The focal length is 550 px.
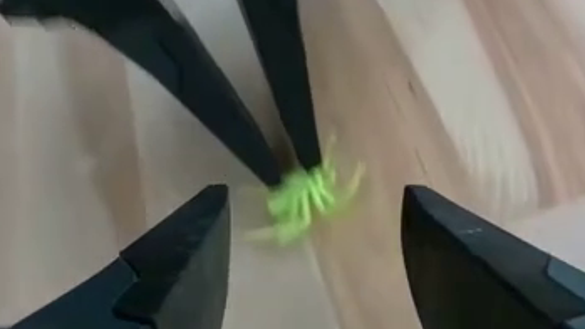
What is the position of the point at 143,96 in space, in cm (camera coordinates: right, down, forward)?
(-5.0, -2.3, 18.2)

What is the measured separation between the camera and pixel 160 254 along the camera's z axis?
0.076 metres

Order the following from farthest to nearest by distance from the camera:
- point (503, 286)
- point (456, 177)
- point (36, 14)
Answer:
point (456, 177) → point (36, 14) → point (503, 286)

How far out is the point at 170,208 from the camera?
0.160 meters

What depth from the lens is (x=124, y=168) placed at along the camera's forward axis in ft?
0.564

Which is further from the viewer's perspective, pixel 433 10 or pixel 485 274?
pixel 433 10

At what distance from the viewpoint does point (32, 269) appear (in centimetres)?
16.6

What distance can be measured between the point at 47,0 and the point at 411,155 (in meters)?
0.095

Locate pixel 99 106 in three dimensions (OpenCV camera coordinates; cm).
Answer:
(-6.6, -2.0, 18.6)

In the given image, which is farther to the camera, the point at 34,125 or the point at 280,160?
the point at 34,125

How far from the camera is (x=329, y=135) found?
0.509ft

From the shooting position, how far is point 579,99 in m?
0.138

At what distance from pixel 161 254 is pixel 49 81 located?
14.8 cm

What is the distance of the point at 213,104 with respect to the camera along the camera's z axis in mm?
134

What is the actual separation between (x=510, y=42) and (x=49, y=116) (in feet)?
0.501

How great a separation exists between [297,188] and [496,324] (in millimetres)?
80

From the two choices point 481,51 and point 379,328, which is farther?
point 481,51

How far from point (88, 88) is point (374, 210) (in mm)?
113

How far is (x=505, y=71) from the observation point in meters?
0.147

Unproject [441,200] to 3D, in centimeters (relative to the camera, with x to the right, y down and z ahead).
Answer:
(2.7, 0.6, 10.1)

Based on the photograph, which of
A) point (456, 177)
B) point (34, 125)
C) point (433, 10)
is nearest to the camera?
point (456, 177)

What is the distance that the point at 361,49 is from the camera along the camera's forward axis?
0.537ft

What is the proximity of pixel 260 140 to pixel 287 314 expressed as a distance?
4.4cm
